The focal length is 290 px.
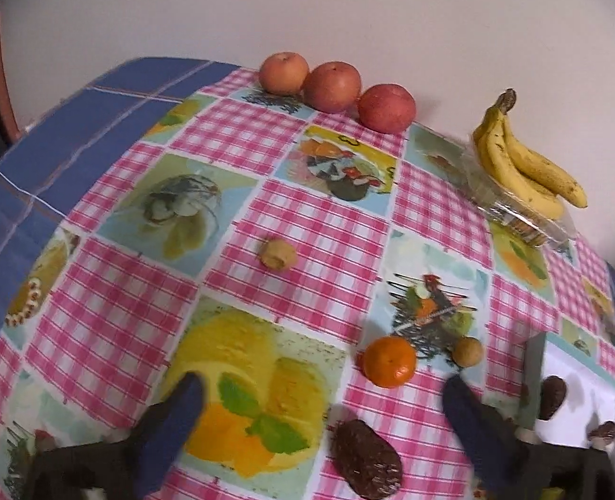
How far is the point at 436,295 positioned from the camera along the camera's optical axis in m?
0.236

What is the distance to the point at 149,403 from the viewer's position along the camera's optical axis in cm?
14.9

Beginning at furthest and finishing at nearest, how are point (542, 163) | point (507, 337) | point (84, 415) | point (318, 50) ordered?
1. point (318, 50)
2. point (542, 163)
3. point (507, 337)
4. point (84, 415)

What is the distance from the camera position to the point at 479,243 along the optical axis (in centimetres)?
27.8

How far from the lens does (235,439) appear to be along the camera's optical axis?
14.9cm

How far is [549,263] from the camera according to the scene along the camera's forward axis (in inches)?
11.95

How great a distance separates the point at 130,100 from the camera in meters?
0.335

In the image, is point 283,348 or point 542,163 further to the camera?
point 542,163

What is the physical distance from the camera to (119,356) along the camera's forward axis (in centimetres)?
16.1

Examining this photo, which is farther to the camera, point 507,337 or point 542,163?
point 542,163

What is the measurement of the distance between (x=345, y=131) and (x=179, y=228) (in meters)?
0.236

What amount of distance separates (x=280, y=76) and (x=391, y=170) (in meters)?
0.202

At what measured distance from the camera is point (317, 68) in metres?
0.338

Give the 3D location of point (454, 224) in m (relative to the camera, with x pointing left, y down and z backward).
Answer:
(-0.156, -0.031, -0.284)

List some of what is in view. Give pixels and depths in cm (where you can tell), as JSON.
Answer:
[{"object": "round tan fruit", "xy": [467, 351], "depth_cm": 19.2}, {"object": "tabletop", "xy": [239, 145], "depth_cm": 29.2}, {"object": "small orange mandarin", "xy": [390, 361], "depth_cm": 16.9}, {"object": "clear plastic punnet", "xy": [524, 221]}]

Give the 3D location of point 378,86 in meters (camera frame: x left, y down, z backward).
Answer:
(-0.090, -0.222, -0.336)

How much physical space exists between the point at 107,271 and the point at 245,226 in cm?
12.2

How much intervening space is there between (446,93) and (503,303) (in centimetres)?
32.3
